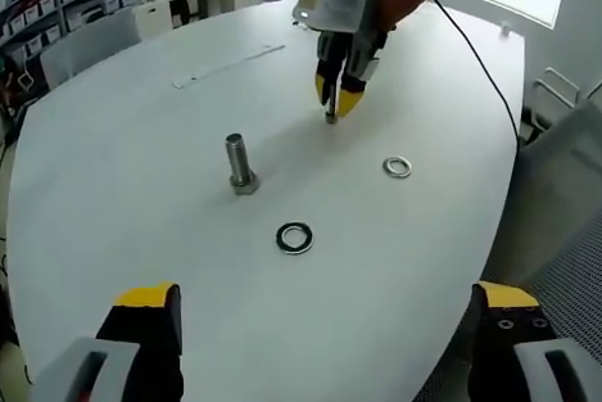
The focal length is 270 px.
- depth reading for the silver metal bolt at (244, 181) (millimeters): 279
